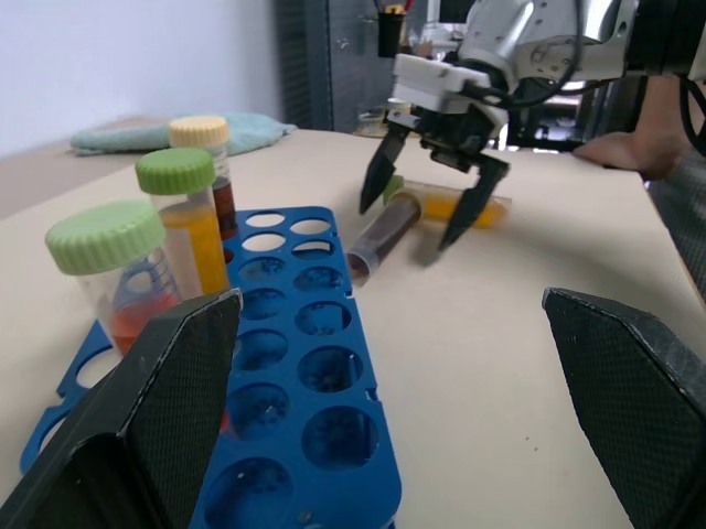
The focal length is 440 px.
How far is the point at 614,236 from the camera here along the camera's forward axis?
0.38 m

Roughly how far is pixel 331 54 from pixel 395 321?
3.350 feet

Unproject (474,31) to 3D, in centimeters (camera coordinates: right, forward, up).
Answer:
(9.0, 31.3, 17.7)

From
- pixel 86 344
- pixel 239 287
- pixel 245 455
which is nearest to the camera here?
pixel 245 455

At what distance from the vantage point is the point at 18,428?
0.706 ft

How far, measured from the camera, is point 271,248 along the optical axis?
0.30 metres

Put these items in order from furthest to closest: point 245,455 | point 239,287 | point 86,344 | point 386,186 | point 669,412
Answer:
point 386,186 → point 239,287 → point 86,344 → point 245,455 → point 669,412

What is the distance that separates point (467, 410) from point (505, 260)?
0.16m

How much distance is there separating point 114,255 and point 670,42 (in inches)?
13.59

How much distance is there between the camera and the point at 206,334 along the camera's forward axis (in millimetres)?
81

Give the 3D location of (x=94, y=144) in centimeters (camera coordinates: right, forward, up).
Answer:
(-36.8, 61.1, 18.2)

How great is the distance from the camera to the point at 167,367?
0.07 meters

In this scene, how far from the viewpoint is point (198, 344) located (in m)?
0.08

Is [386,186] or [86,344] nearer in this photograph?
[86,344]

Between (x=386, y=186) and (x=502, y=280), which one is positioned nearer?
(x=502, y=280)

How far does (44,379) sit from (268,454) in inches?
6.71

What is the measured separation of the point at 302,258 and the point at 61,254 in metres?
0.16

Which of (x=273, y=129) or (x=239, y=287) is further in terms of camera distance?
(x=273, y=129)

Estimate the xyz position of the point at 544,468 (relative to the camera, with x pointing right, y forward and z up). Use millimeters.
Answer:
(85, 189, -87)

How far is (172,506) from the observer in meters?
0.07

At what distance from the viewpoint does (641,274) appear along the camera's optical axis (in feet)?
1.07

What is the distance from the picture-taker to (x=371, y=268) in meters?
0.32

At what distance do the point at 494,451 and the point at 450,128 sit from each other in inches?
8.83
